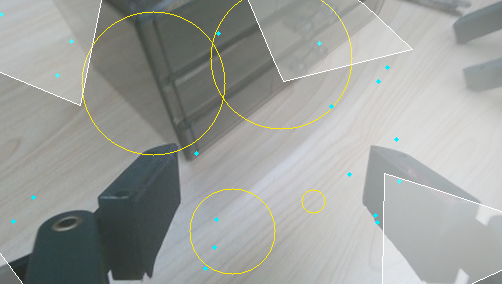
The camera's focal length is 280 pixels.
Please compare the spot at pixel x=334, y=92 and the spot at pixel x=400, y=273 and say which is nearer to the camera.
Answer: spot at pixel x=400, y=273
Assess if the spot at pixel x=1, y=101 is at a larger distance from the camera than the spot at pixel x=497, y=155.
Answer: No.
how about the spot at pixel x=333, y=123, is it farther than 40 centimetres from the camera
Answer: No.
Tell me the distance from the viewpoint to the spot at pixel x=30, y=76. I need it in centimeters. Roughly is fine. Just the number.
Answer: 23
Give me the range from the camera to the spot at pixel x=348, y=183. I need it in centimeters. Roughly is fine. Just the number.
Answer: 23
